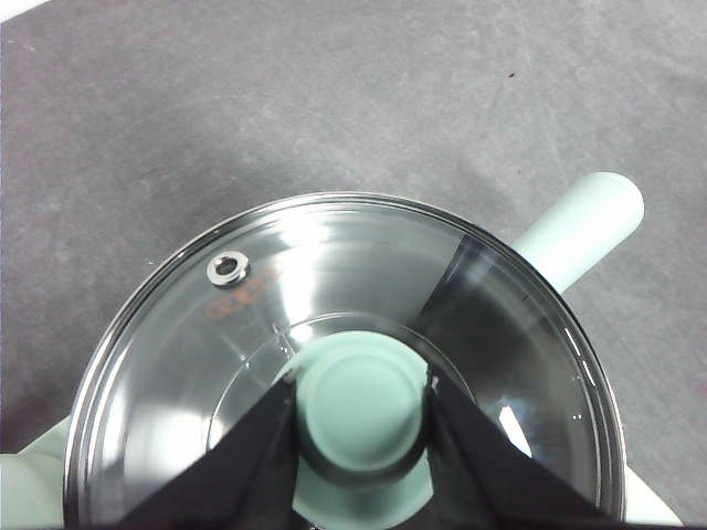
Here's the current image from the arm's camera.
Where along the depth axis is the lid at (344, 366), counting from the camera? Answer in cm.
10.7 centimetres
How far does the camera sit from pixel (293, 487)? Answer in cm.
11.0 centimetres
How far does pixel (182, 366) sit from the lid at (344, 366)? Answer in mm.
69 millimetres
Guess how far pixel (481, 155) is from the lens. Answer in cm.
35.9 centimetres
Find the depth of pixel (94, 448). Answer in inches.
5.4 inches
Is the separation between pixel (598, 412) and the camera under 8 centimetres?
Nope
